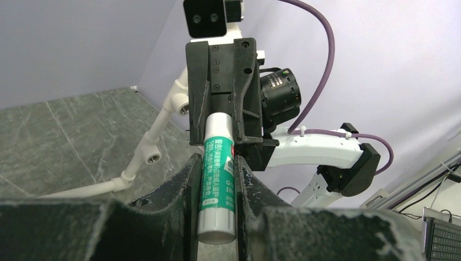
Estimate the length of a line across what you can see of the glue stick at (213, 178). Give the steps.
Actual size ≈ 1.3 cm
Endpoints: (202, 178), (233, 178)
Size in pixels = 233 - 202 = 31 px
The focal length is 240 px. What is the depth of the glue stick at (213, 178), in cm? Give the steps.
Depth = focal length × actual size / size in pixels = 240 × 1.3 / 31 = 10.1 cm
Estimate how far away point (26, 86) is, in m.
0.599
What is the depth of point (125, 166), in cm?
66.0
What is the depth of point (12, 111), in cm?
58.7
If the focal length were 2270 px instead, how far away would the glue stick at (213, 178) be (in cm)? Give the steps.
Depth = focal length × actual size / size in pixels = 2270 × 1.3 / 31 = 95.2 cm
